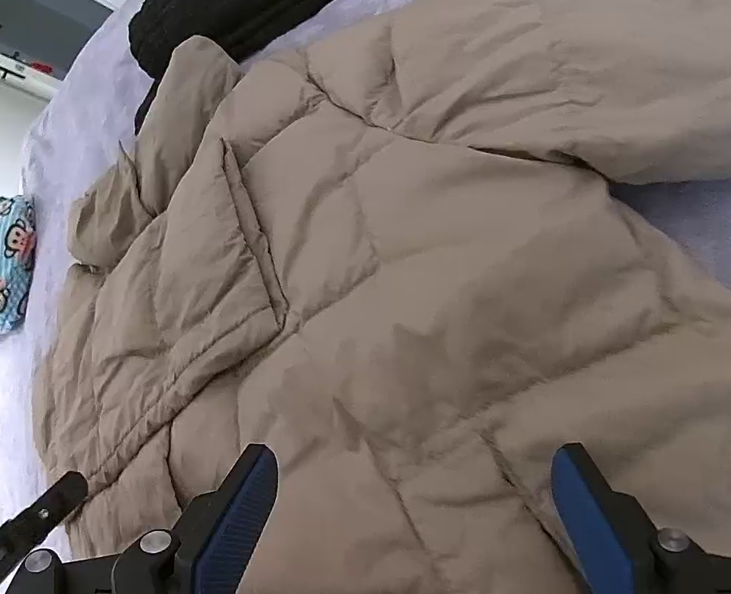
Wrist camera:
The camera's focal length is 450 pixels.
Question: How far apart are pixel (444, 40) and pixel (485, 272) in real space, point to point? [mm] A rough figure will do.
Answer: About 115 millimeters, straight-line.

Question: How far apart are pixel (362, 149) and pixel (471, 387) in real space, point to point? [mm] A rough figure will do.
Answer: About 114 millimeters, straight-line.

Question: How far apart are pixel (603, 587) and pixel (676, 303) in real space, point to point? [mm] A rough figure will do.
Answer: About 81 millimeters, straight-line.

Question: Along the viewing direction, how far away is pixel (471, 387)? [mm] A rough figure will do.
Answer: The camera is 127 millimeters from pixel (471, 387).

